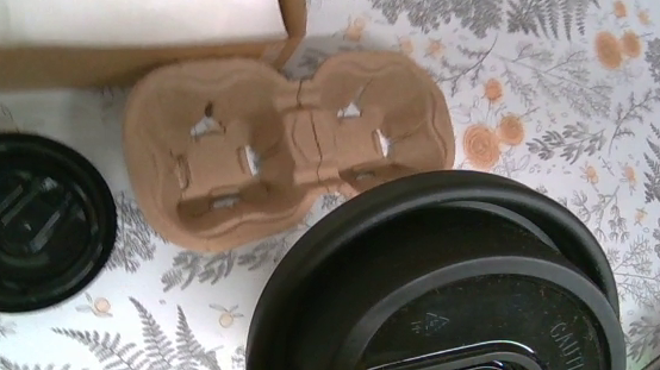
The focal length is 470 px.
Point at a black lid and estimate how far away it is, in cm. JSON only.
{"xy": [23, 225], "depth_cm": 24.2}
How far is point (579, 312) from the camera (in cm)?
9.2
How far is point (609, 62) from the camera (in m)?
0.477
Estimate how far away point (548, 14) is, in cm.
44.7
